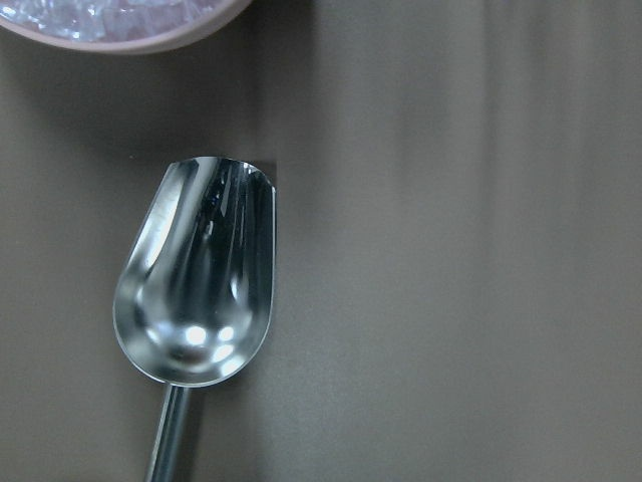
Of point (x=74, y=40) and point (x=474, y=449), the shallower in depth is point (x=74, y=40).
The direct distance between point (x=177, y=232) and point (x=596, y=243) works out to 30 centimetres.
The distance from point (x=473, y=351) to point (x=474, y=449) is 8 centimetres.
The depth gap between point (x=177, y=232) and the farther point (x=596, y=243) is 4 centimetres.
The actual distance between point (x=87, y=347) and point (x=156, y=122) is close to 17 centimetres.
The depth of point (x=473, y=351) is 35 centimetres.
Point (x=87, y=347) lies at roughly 33 centimetres from the camera.
